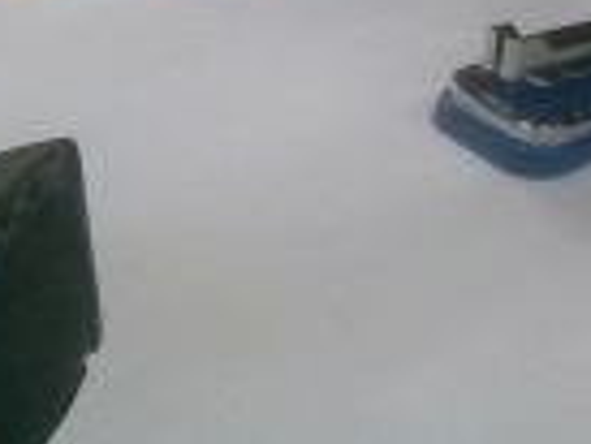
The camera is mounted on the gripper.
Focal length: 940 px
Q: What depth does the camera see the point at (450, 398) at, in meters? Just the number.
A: 0.224
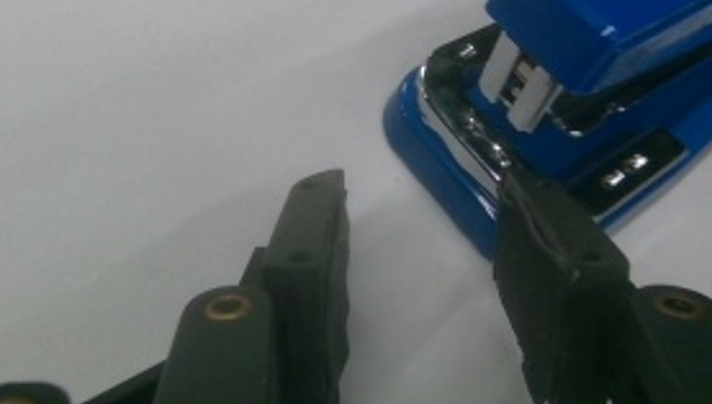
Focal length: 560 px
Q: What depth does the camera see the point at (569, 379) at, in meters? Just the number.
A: 0.074
